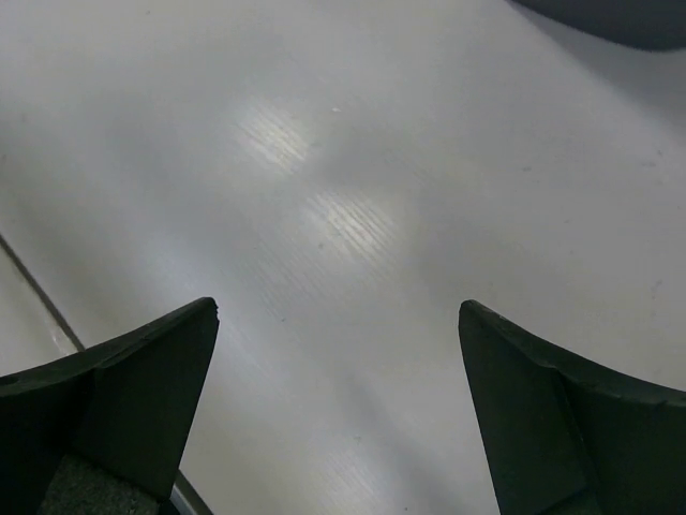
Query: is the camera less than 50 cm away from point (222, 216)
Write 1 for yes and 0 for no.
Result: 1
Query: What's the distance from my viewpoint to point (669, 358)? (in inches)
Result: 10.8 in or so.
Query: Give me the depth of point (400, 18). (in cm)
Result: Estimated at 33.7 cm.
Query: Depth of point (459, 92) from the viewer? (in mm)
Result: Looks like 321 mm.
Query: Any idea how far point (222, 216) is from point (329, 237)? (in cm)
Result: My estimate is 9.0 cm.
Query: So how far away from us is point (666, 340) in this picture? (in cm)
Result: 27.6 cm or so.
